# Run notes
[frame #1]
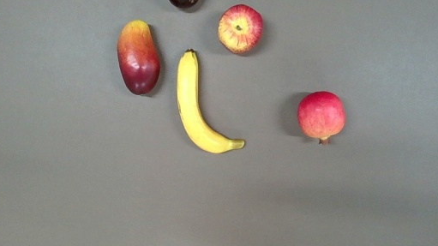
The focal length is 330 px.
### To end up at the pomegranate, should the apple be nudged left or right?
right

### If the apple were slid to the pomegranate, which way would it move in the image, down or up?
down

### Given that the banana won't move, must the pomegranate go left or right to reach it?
left

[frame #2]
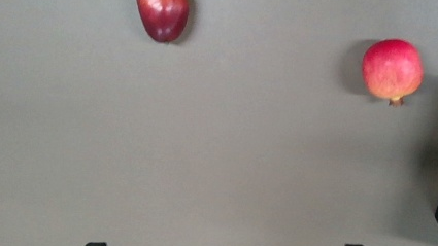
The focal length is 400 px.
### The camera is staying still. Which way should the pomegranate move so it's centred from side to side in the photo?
left

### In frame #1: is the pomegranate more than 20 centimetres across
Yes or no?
no

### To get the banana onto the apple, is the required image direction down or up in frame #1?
up

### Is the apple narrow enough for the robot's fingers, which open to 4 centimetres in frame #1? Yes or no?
no

